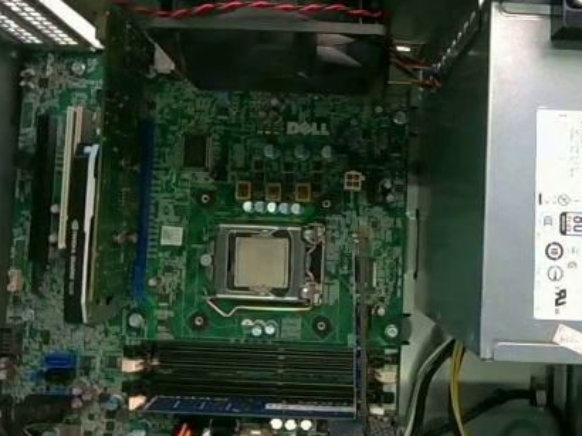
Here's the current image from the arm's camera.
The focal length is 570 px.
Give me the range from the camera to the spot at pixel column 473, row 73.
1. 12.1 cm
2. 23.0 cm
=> 2
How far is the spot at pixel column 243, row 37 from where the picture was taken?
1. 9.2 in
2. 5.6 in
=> 1
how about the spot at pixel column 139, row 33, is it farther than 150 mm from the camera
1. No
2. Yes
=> 2
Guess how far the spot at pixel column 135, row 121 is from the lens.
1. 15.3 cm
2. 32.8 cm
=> 2
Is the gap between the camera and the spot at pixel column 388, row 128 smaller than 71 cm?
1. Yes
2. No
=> 1
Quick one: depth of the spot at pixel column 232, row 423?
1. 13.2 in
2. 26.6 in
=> 1
